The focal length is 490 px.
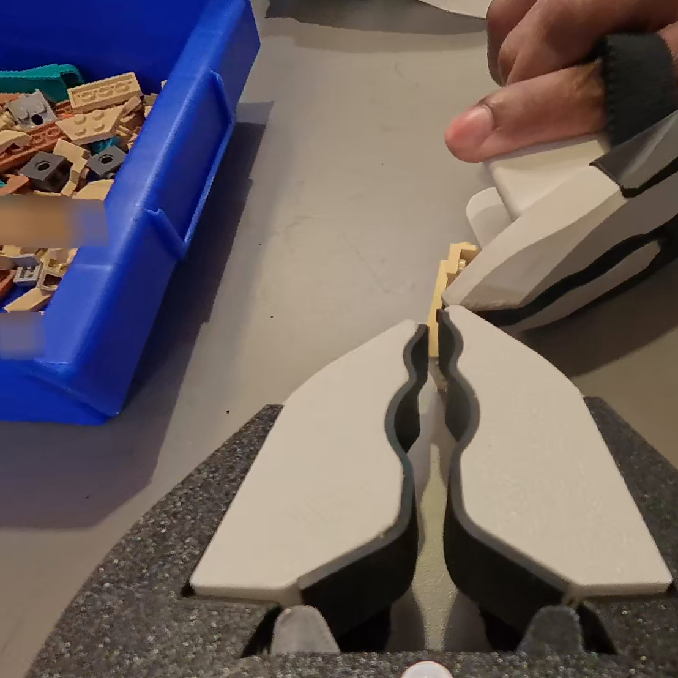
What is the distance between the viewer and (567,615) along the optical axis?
0.054 meters

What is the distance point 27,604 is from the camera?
0.530 ft

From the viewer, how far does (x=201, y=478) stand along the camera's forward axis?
8.4 centimetres

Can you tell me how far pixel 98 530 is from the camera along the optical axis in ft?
0.560

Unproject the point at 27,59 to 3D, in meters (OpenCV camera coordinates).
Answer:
(-0.149, -0.138, 0.291)

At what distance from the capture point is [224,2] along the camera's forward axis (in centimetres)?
23.8

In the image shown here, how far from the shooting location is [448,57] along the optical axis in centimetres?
29.4

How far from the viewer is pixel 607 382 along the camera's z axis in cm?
17.0

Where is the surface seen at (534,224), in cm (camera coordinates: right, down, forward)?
(5.6, -3.1, 12.9)

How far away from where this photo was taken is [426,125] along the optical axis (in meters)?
0.261

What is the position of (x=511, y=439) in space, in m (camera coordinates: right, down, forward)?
(0.031, 0.018, 0.081)

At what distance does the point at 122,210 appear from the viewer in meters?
0.173
